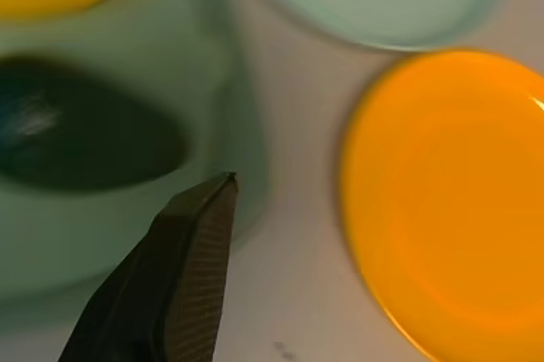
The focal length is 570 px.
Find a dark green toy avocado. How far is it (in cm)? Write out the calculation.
Pixel: (61, 121)
Edge pixels: (43, 189), (86, 72)
Span in pixels = √((86 − 43)² + (189 − 72)²) = 125 px
Real span ≈ 5.8 cm
Distance = focal length × real span / span in pixels = 570 × 5.8 / 125 = 26.4 cm
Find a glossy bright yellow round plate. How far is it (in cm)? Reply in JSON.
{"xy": [477, 217], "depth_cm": 31.9}
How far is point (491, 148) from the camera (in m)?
0.337
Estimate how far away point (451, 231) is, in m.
0.310
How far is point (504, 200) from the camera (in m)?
0.329
